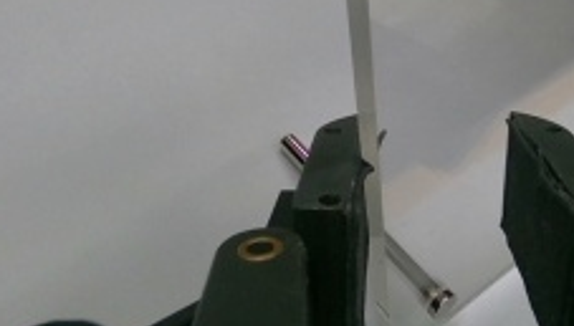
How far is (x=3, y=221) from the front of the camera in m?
0.170

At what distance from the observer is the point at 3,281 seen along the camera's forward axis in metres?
0.161

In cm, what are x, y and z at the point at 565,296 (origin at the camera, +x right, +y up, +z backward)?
(3.9, -1.9, -7.3)

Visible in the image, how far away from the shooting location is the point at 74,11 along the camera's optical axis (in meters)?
0.208

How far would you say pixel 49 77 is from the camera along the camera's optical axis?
0.634ft

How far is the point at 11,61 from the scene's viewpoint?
7.71 inches

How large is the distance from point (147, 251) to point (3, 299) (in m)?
0.036

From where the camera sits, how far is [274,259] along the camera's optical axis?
68mm

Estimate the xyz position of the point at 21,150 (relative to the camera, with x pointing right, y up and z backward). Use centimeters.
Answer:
(-7.8, 0.4, -18.1)

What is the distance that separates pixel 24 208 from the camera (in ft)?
0.563

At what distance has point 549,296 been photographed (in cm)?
7.8

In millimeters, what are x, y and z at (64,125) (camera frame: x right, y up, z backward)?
(-68, 12, -184)

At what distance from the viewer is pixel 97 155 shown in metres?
0.179
